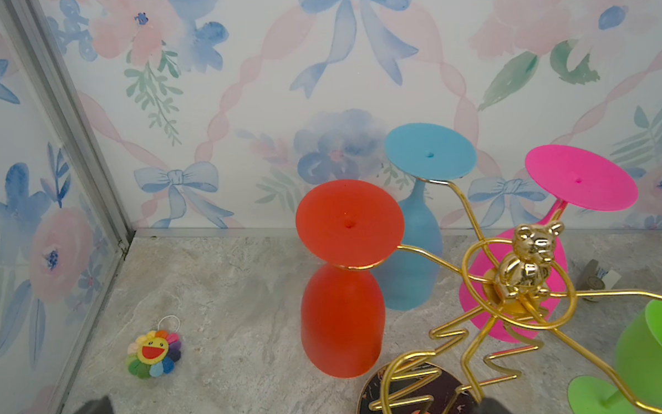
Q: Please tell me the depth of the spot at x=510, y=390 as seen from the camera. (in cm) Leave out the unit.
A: 50.7
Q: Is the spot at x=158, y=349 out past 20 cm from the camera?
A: Yes
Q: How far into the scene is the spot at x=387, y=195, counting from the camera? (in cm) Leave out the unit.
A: 28.0
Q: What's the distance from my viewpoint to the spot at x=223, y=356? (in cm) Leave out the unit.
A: 50.1
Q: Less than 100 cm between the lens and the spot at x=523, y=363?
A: Yes
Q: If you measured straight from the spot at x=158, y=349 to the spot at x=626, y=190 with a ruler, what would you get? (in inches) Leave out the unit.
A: 20.6
